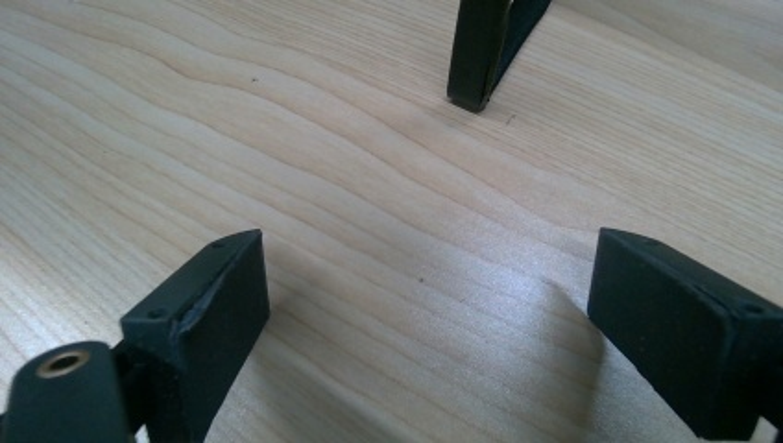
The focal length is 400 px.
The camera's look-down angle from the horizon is 62 degrees.
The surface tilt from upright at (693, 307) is 4 degrees.
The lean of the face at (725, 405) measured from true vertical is 47 degrees.
